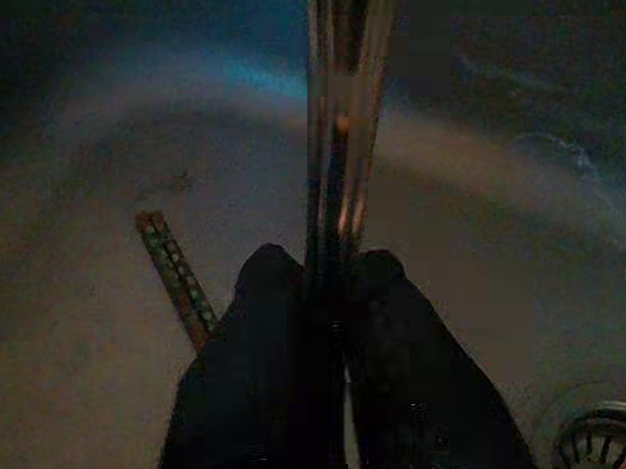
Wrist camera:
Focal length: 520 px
Need depth of the round drain strainer near (616, 468) from the camera. Round it.
=> About 25 centimetres from the camera.
Given the spot at pixel (32, 154) and the spot at pixel (231, 63), return the one farther from the camera.
=> The farther one is the spot at pixel (231, 63).
Checking: how far is the spot at pixel (32, 154) from the round drain strainer near (616, 468)? Round it.
=> About 32 centimetres.
Tell me how far into the scene the spot at pixel (346, 351) sits, measured from the camera. Round it.
=> That's 8 centimetres.
how much further back is the spot at pixel (548, 391) compared to the spot at pixel (43, 377)
Round it.
=> Estimated 5 centimetres.
Work out how far the spot at pixel (66, 114) is from the camera's viewpoint. Round it.
=> Roughly 25 centimetres.
